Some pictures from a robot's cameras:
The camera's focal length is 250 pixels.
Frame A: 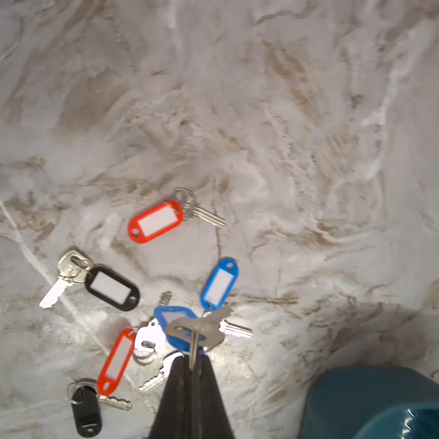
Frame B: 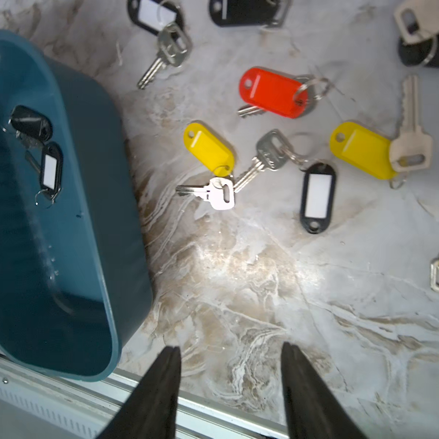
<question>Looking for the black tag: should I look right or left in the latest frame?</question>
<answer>right</answer>
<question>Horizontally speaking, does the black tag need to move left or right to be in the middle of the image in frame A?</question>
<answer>right</answer>
